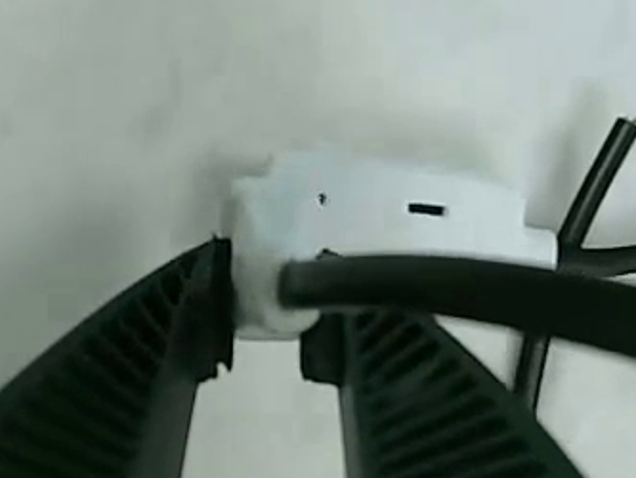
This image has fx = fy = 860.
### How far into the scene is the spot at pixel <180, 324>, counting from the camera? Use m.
0.120 meters

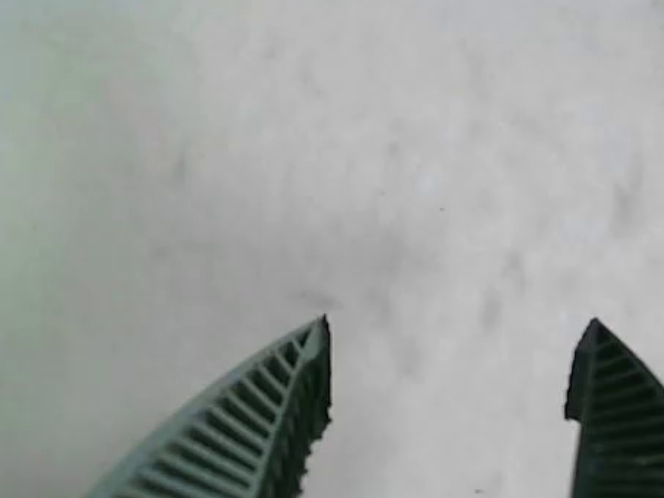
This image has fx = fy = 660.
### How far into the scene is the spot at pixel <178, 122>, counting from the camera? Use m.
0.202 meters

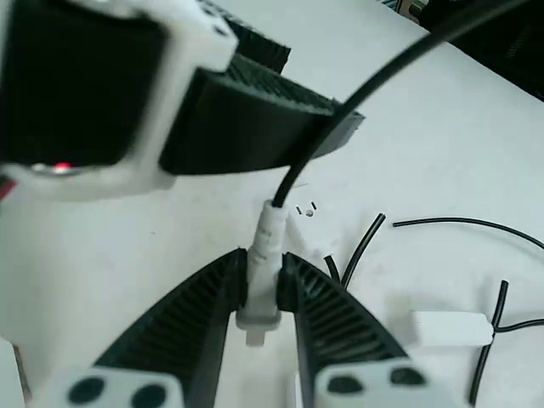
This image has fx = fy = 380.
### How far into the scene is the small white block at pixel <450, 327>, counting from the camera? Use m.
0.252 meters

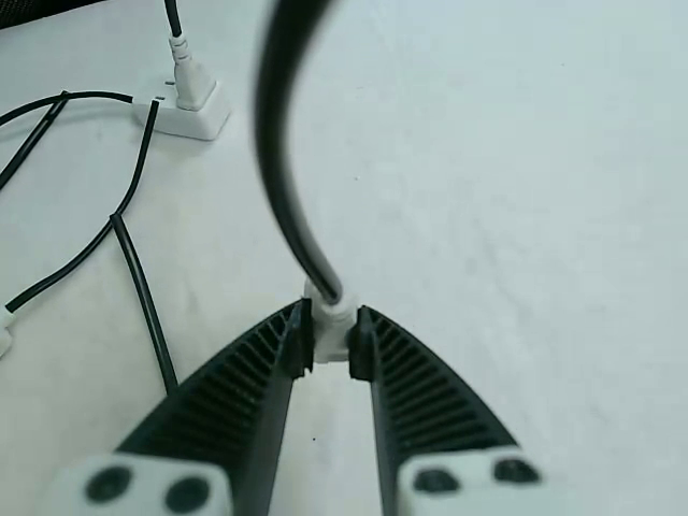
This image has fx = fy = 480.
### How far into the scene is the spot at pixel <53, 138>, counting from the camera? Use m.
0.314 meters

